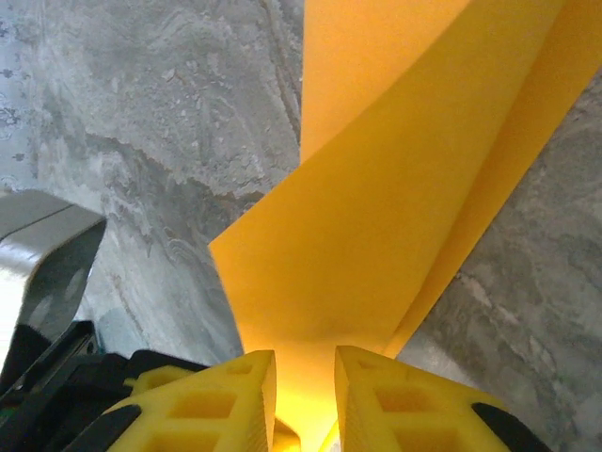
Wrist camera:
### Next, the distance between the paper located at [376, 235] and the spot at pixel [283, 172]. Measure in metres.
Approximately 0.054 m

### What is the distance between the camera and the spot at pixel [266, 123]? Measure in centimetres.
Approximately 13.6 cm

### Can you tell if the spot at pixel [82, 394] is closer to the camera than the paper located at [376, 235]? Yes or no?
No

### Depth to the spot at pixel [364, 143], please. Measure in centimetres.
Approximately 9.0 cm

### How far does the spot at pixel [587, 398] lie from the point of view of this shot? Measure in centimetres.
Approximately 7.5 cm

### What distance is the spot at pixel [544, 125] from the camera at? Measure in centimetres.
Approximately 7.2 cm

